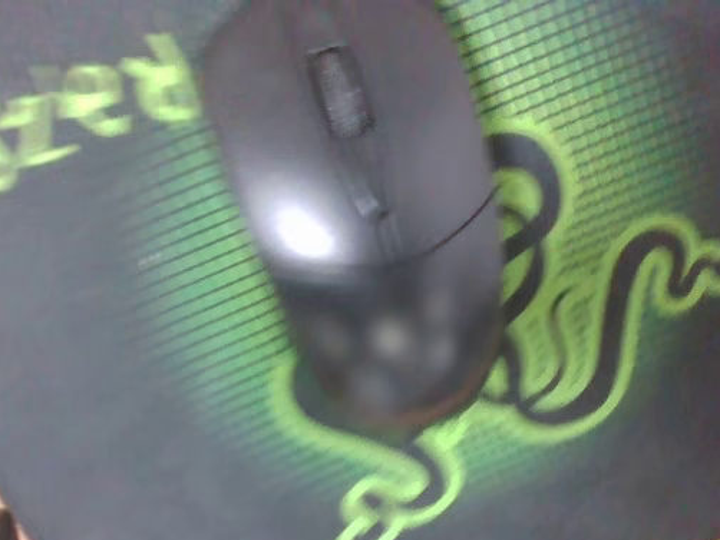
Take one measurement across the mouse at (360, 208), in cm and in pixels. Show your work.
True size: about 5.4 cm
Edges: (256, 243), (490, 165)
Size in pixels = sqrt((490 - 256)^2 + (243 - 165)^2) = 247 px
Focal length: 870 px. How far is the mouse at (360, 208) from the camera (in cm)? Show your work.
Distance from the camera = focal length * true size / size in pixels = 870 * 5.4 / 247 = 19.0 cm
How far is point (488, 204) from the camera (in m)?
0.193
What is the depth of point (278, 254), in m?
0.188
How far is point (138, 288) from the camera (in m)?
0.214
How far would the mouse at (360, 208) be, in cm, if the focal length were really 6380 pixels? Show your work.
Distance from the camera = focal length * true size / size in pixels = 6380 * 5.4 / 247 = 139.5 cm
